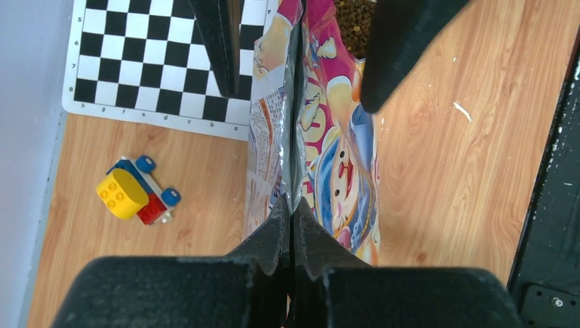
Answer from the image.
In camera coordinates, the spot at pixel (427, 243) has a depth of 41cm.
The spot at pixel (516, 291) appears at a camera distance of 39cm.
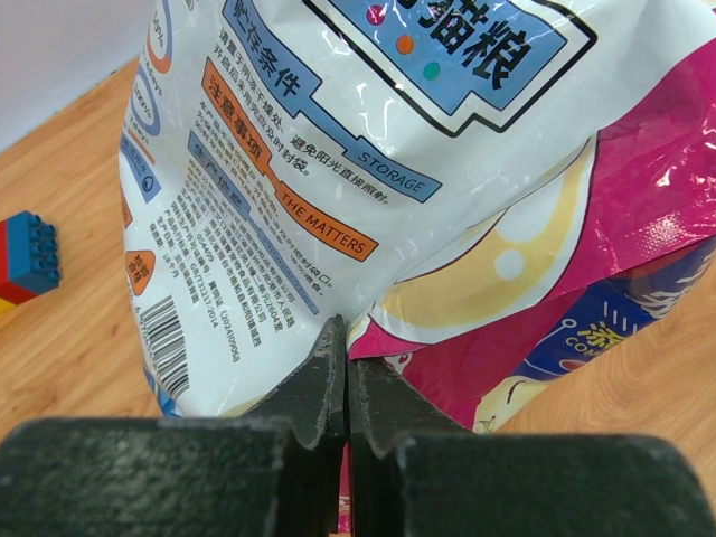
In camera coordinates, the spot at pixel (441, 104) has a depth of 10cm.
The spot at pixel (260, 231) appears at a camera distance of 15cm.
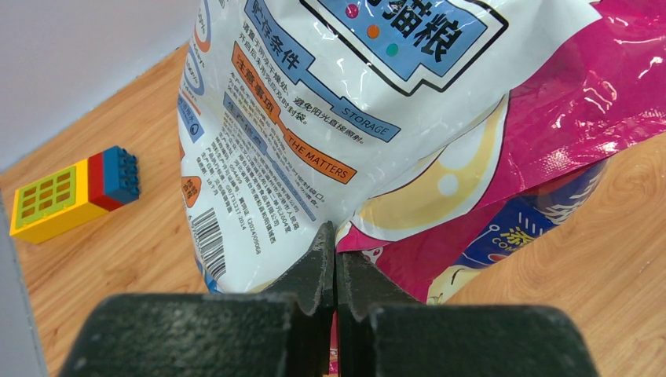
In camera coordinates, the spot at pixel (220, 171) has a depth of 18cm.
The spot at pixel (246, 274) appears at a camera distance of 16cm.
